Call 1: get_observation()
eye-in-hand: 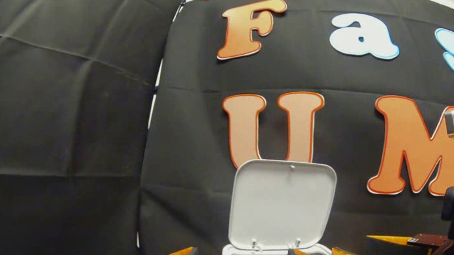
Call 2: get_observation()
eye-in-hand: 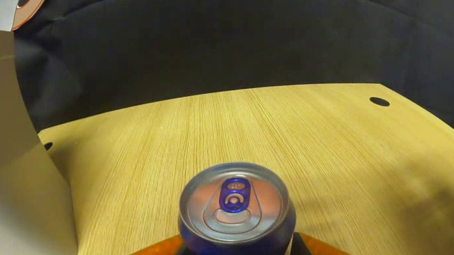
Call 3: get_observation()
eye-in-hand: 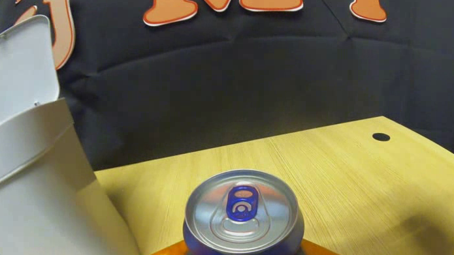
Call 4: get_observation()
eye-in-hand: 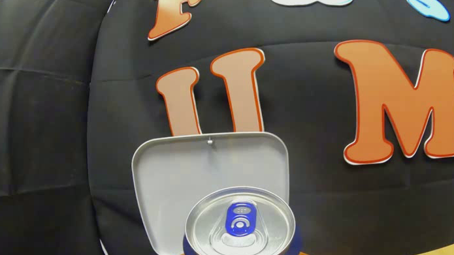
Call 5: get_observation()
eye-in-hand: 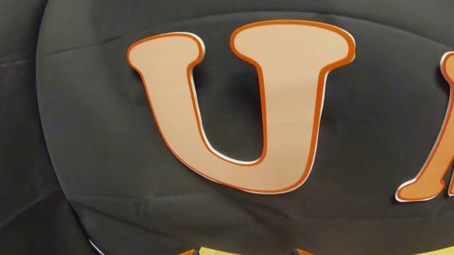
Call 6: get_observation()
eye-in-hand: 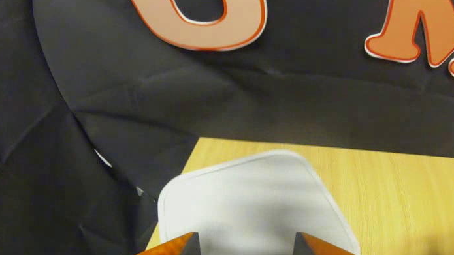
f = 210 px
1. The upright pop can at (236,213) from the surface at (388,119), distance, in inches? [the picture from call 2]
17.4
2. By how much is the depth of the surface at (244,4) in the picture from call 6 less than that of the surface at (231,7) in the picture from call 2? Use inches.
3.7
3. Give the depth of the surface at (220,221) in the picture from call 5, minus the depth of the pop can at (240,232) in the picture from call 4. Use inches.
12.3
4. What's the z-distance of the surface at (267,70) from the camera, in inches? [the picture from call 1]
29.1
